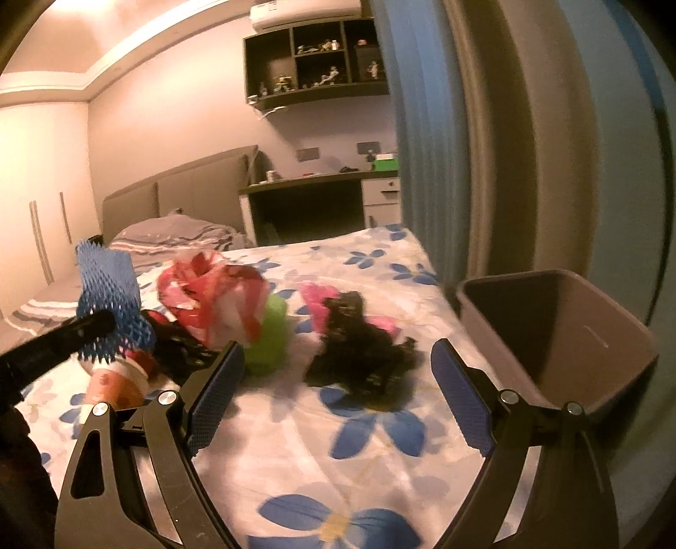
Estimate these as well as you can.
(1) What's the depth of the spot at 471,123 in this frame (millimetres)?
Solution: 424 mm.
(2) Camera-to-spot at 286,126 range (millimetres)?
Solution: 1739 mm.
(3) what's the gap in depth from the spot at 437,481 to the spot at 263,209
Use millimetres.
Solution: 1542 mm.
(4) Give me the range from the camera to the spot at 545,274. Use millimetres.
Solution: 304 mm.
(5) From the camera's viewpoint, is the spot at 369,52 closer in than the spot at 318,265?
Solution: No.
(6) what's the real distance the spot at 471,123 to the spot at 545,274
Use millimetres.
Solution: 339 mm.
